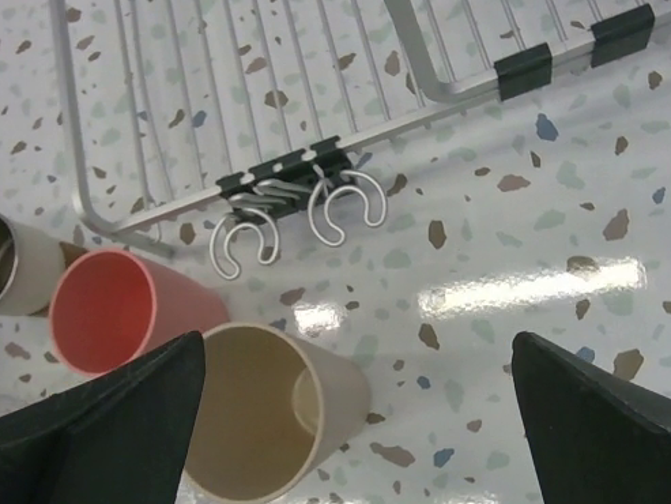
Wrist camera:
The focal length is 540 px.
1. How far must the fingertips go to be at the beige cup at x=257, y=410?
8.3 inches
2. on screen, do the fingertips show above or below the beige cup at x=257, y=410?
above
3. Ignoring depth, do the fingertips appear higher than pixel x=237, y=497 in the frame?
yes
